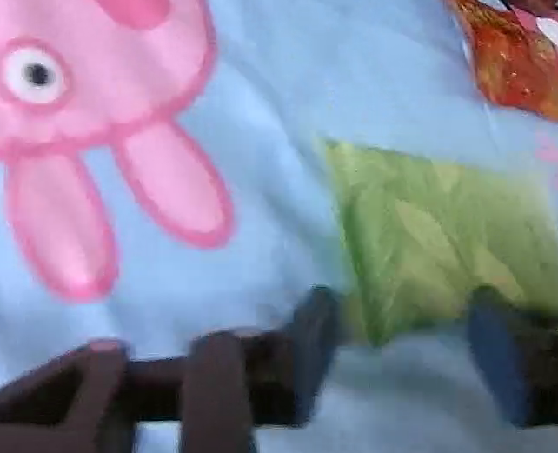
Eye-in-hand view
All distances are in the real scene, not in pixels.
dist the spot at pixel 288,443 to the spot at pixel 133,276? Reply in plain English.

Somewhere around 2.1 inches.

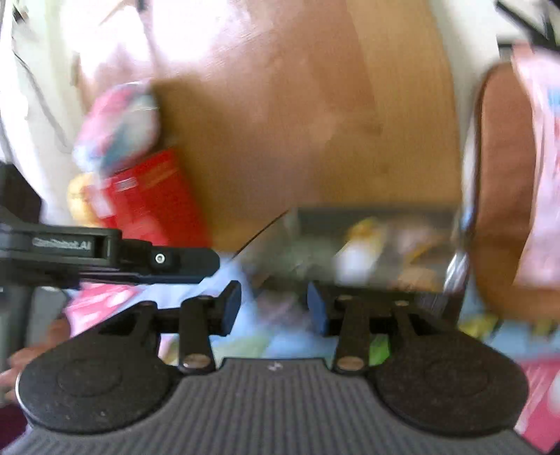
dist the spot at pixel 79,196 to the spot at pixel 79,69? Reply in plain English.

Somewhere around 13.8 inches.

